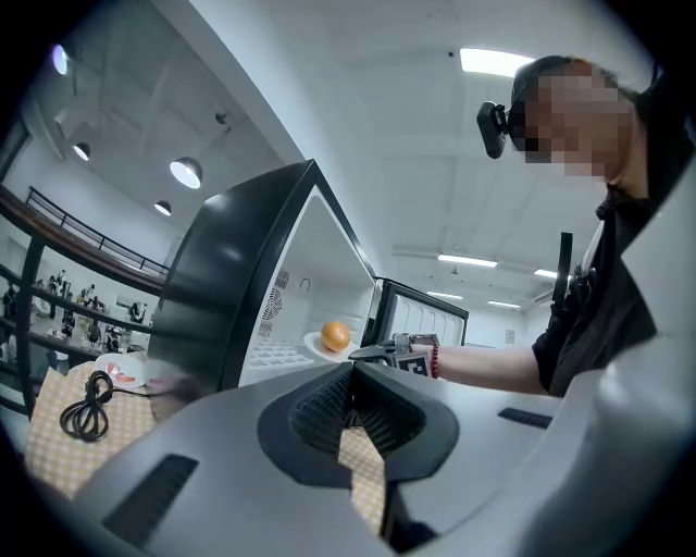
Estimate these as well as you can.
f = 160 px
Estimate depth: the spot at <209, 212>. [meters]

0.249m

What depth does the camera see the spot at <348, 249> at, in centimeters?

33.2cm

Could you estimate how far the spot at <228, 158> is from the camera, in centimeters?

205.0cm

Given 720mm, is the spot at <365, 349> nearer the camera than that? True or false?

True

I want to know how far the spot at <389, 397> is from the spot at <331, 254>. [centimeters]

31.8cm

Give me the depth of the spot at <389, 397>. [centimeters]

7.0cm

